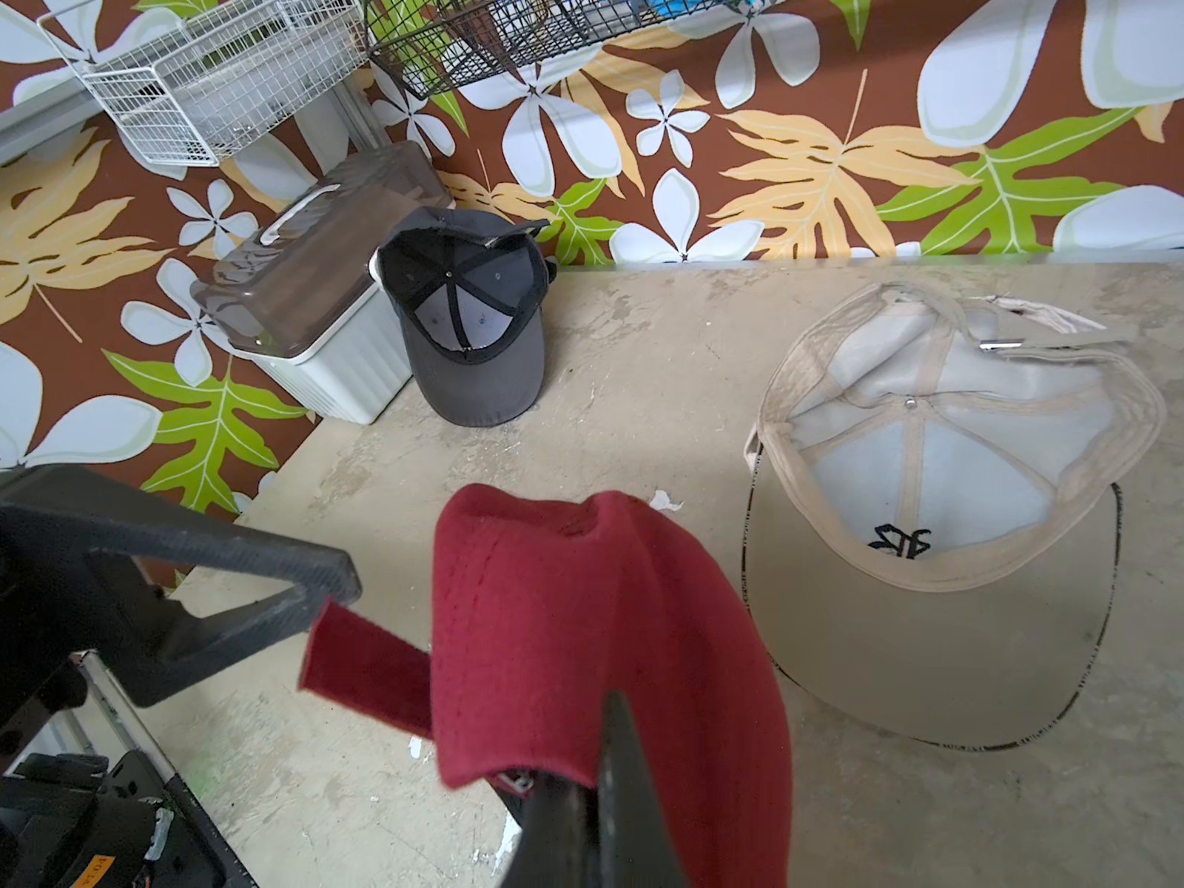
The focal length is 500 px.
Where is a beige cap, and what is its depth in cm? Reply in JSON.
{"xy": [954, 427], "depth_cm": 35.9}
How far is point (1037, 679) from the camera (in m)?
0.240
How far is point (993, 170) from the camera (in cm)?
46.8
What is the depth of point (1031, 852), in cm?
25.0
